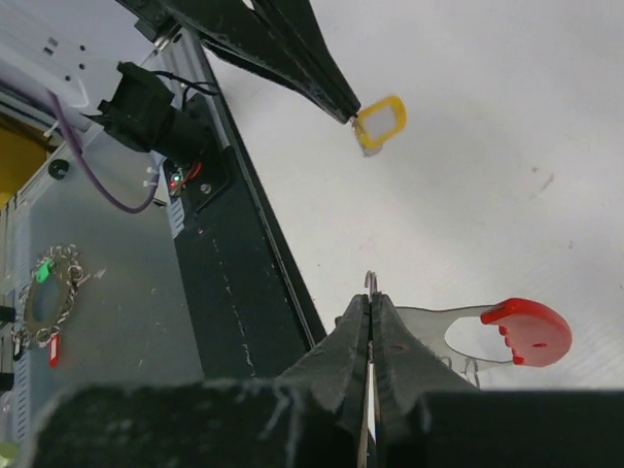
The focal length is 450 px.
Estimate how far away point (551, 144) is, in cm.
36.4
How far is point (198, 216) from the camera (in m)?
0.568
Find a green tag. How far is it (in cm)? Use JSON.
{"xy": [42, 273], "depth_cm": 72.6}
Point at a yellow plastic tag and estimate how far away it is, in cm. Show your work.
Location: (382, 119)
Edge pixels: (371, 105), (389, 138)
Apparent size = sqrt((389 - 371)^2 + (138 - 105)^2) = 38 px
Actual size: about 2.0 cm
Distance = focal length * actual size / apparent size = 450 * 2.0 / 38 = 23.7 cm
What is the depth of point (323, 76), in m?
0.211
